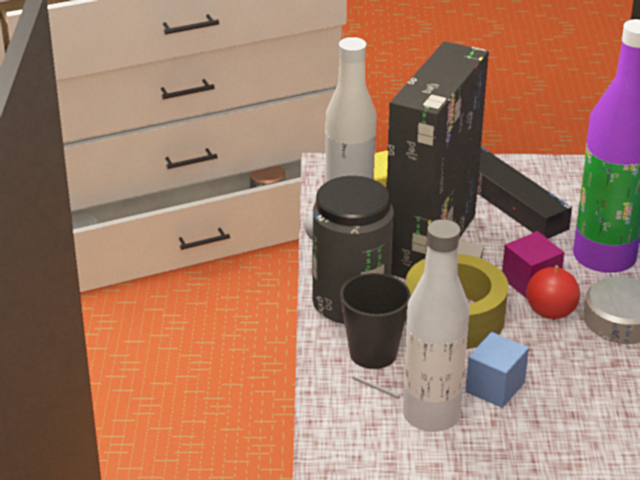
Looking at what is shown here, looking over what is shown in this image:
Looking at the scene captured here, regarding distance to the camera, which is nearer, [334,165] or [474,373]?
[474,373]

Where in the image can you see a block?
[496, 370]

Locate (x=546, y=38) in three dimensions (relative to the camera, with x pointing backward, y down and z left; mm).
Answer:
(-3765, -523, -588)

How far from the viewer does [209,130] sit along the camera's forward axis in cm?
284.2

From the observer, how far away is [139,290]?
2881 mm

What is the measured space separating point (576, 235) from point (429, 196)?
0.21 m

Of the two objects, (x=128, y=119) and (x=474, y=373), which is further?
(x=128, y=119)

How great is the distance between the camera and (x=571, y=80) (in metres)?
3.58

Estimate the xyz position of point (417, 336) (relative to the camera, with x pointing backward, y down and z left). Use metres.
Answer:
(-1.414, 0.094, -0.095)

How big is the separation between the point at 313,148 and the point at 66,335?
3.666ft

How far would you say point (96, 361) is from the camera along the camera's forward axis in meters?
2.70

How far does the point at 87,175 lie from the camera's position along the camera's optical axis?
278.5 centimetres

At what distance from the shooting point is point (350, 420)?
1488 mm

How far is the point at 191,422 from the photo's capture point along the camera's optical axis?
8.428 feet

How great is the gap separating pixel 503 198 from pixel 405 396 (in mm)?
400

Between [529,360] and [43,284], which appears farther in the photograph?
[43,284]

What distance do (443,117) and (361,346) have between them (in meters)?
0.26

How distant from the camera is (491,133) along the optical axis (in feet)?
11.08
